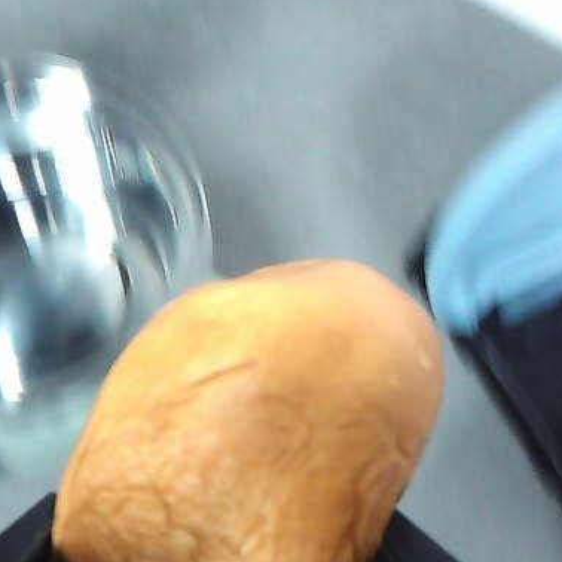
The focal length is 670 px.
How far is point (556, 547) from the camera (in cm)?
46.3
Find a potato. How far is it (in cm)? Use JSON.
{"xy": [247, 472], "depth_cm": 8.1}
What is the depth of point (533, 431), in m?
0.474
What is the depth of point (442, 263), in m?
0.437
